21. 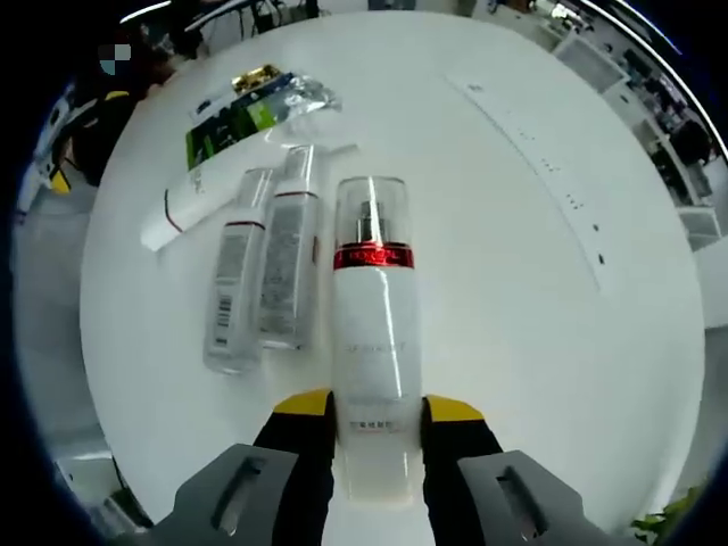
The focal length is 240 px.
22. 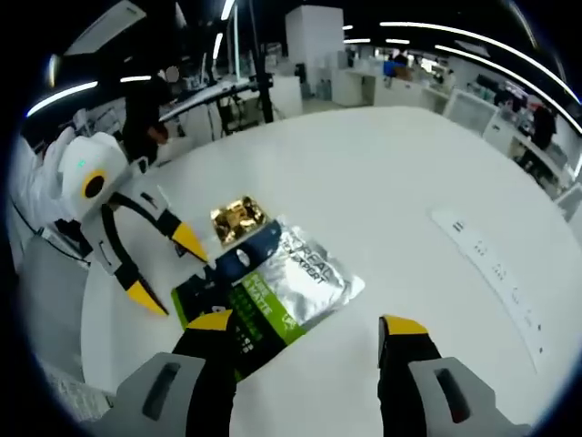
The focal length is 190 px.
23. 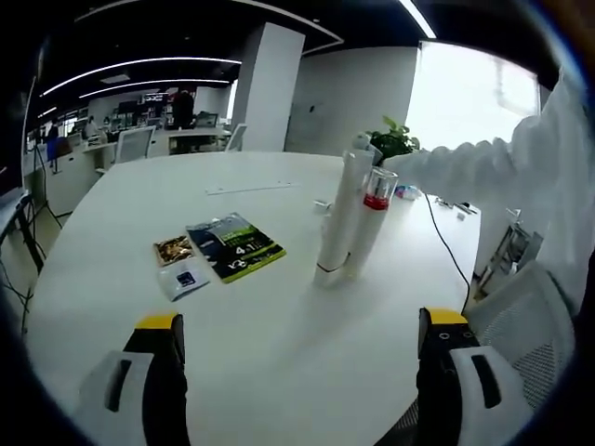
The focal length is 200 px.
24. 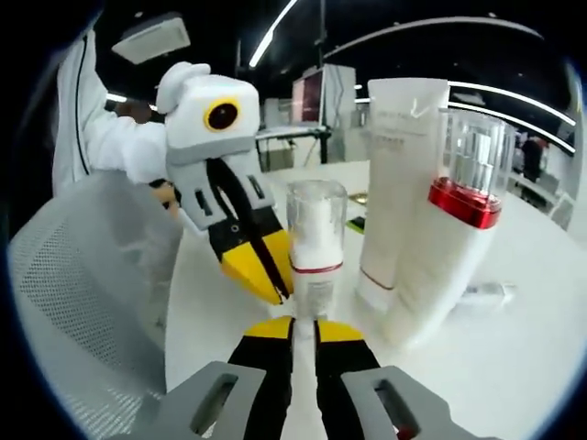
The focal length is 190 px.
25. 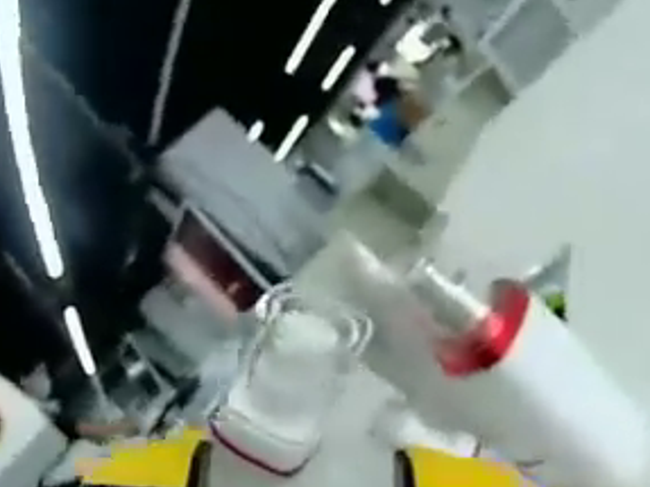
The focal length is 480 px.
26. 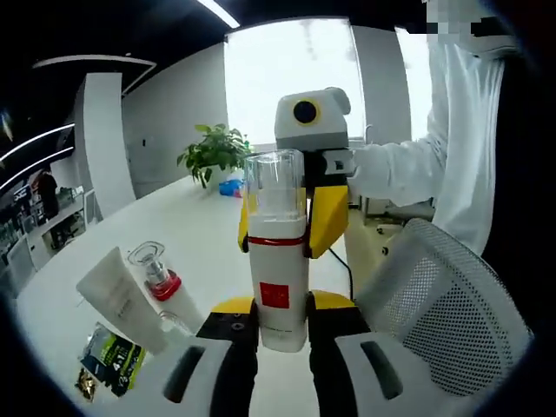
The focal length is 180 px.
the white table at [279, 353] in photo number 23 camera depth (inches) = 7
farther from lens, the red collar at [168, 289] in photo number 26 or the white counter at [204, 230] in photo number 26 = white counter
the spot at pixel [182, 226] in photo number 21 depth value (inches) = 5
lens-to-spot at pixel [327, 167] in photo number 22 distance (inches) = 11
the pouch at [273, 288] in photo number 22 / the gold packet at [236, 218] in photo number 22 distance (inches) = 4
